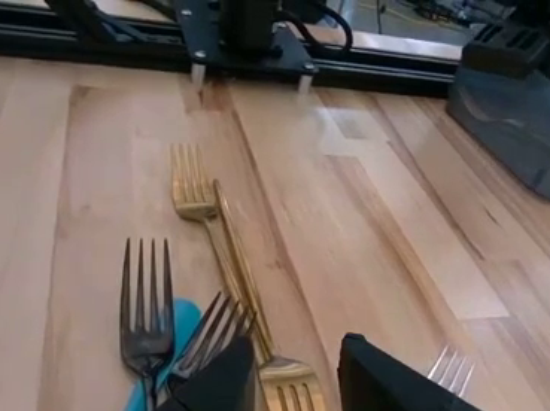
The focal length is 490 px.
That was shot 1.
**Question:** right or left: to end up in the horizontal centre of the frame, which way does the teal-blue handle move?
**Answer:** right

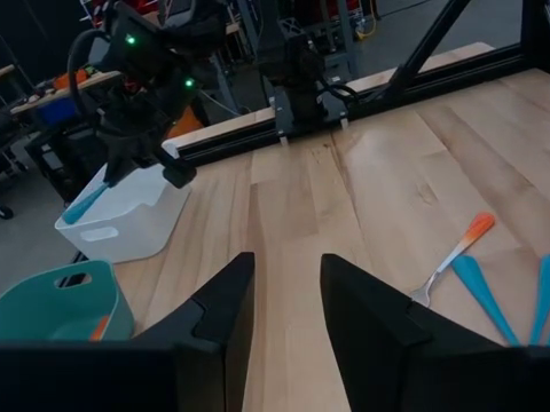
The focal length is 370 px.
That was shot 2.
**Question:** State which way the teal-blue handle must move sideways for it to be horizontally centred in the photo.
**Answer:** left

